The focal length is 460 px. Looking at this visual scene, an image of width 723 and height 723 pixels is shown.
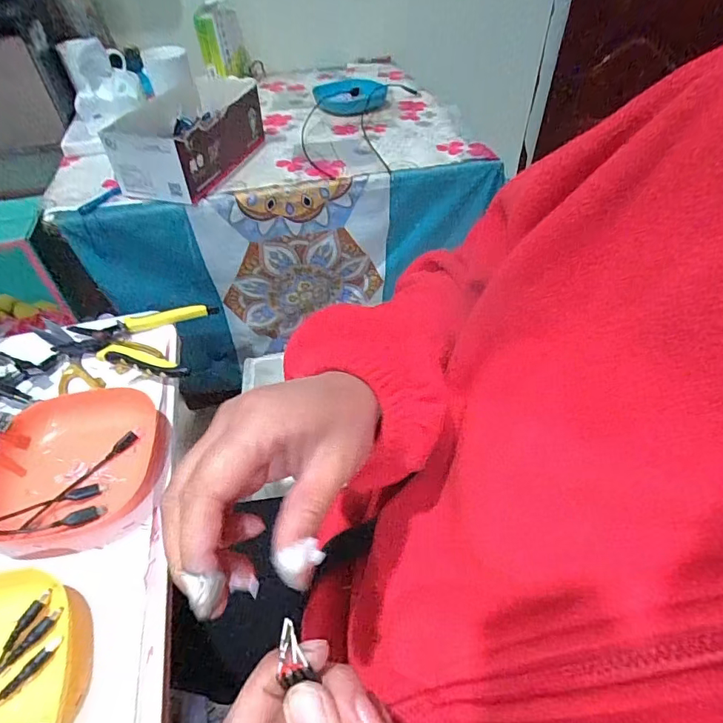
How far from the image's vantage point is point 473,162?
761 millimetres

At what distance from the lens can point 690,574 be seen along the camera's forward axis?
16.9 centimetres

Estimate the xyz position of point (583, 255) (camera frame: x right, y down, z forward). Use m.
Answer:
(0.117, -0.056, 0.243)

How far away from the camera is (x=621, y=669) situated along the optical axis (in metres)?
0.169

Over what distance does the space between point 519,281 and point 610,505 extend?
0.129 metres

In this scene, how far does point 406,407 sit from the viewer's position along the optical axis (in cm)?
26.9

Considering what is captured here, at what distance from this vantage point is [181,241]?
2.384ft

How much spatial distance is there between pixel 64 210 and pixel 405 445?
650mm

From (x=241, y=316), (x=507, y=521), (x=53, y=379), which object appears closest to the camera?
(x=507, y=521)

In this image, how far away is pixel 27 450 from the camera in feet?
1.351

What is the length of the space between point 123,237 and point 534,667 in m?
0.735

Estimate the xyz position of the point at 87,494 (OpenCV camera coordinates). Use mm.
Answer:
(-227, 110, 382)

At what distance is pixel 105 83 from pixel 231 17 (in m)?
0.322

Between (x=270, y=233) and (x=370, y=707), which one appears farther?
(x=270, y=233)

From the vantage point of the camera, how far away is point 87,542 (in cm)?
35.7

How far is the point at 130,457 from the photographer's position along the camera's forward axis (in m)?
0.408

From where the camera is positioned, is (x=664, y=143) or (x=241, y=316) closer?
(x=664, y=143)

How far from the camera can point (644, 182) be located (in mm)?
223

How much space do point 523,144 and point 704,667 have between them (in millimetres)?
1421

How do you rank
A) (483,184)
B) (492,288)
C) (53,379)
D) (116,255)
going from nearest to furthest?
(492,288)
(53,379)
(116,255)
(483,184)

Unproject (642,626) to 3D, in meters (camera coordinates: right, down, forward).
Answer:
(0.104, 0.098, 0.171)

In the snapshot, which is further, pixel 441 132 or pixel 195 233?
pixel 441 132

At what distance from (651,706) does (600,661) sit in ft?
0.061
